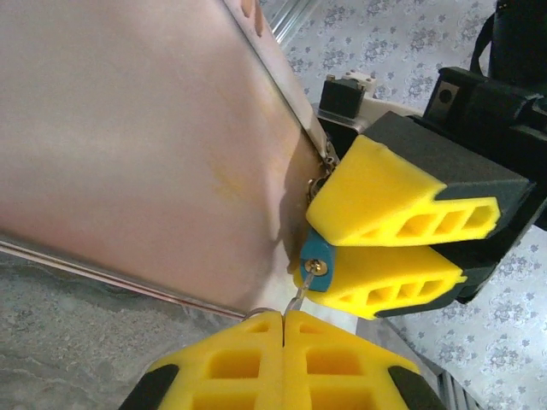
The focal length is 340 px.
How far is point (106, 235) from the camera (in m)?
0.065
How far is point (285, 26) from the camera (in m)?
0.714
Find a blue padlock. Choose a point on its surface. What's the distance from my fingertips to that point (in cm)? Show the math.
Where the fingertips would meet: at (282, 331), depth ≈ 9.3 cm
Blue padlock: at (318, 251), depth ≈ 10.9 cm
Forward = object depth − fingertip depth = 10.9 − 9.3 = 1.6 cm
Right of the fingertips ≈ 1.2 cm
Down from the fingertips ≈ -2.0 cm
Distance = √(forward² + right² + down²) = √(1.6² + 1.2² + (-2.0)²) = 2.8 cm
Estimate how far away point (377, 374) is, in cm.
6.1
